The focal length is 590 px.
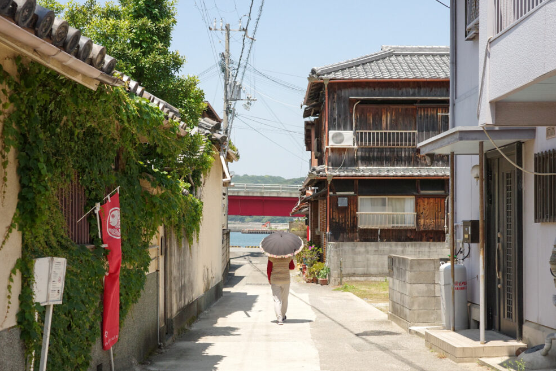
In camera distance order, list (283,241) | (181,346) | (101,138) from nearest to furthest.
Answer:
1. (101,138)
2. (181,346)
3. (283,241)

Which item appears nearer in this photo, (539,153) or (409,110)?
(539,153)

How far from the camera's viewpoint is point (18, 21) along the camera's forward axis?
170 inches

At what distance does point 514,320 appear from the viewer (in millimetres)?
9556

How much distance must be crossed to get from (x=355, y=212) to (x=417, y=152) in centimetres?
359

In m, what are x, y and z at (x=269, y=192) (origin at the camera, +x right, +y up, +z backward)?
(-0.66, -0.59, -47.91)

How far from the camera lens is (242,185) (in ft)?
155

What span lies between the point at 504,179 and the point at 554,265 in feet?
8.57

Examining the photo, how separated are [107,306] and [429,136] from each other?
63.3ft

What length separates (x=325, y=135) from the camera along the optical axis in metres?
24.8

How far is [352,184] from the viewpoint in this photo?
2440cm

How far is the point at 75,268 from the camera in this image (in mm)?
6316

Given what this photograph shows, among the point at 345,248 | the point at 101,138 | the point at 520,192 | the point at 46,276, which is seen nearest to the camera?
the point at 46,276

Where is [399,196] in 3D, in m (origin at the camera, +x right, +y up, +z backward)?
(5.02, -0.47, -24.38)

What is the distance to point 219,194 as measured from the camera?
21.1 meters

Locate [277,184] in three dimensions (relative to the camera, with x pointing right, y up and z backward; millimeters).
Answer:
(-22, 47, -48000)

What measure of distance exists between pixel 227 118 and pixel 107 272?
999 inches

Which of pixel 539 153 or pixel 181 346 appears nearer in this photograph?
pixel 539 153

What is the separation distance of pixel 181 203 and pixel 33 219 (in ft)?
21.0

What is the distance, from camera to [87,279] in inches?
261

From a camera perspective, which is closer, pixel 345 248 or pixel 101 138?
pixel 101 138

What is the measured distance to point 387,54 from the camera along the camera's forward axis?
88.6 feet

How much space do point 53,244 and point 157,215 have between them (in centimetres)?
359
